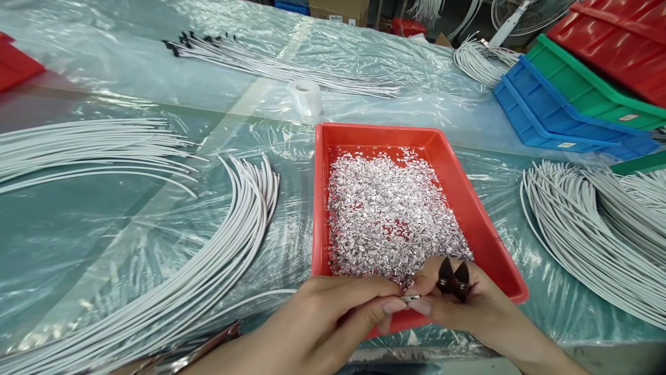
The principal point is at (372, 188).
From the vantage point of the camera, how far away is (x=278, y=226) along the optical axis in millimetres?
239

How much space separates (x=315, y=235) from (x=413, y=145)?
314 millimetres

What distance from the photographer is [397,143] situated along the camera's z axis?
36.2cm

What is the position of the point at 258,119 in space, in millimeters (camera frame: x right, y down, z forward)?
(-238, -191, 339)

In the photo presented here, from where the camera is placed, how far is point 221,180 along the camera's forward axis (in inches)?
10.45

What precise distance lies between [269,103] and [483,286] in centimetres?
54.4

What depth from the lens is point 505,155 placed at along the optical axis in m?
0.41

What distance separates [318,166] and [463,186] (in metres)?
0.24

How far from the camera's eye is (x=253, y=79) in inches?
15.83

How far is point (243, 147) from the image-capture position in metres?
0.30

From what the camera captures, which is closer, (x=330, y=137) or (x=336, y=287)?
(x=336, y=287)

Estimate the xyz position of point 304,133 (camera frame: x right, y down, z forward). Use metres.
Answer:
(-0.141, -0.154, 0.342)

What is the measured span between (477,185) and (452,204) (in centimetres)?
10.3

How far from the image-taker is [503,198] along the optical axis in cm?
33.7

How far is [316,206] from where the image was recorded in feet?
0.67

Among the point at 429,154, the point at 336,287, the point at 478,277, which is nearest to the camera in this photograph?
the point at 336,287

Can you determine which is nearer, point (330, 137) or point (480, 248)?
point (480, 248)

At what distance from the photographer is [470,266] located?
0.469 ft

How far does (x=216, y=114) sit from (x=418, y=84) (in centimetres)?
55.4

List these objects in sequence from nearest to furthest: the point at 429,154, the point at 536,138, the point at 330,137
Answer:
the point at 330,137 < the point at 429,154 < the point at 536,138

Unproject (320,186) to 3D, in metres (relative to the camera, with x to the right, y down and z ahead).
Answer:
(-0.069, -0.004, 0.218)

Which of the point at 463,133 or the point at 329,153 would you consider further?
the point at 463,133

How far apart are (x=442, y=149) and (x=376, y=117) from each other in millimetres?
205
